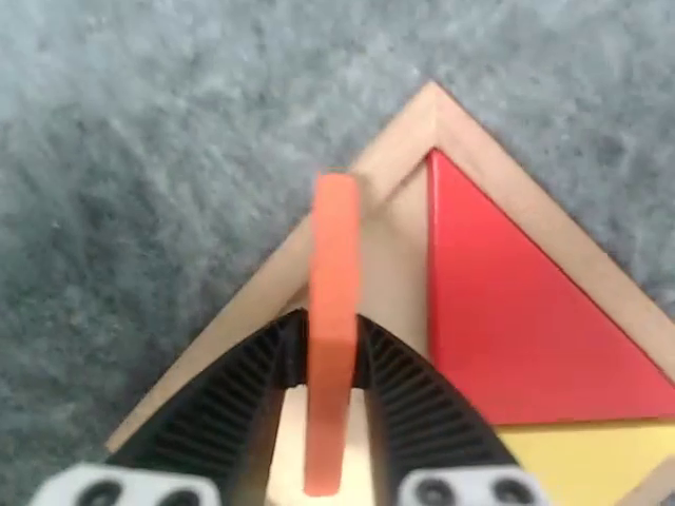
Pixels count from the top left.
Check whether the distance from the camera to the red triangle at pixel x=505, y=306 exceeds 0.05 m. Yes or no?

Yes

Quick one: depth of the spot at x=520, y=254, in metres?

0.116 m

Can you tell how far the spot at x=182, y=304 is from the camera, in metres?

0.122 m

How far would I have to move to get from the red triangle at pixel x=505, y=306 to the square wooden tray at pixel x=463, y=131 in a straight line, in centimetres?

4.4 cm

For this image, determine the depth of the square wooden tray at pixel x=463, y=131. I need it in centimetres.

11.1 cm

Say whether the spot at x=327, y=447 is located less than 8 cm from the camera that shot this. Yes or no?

No

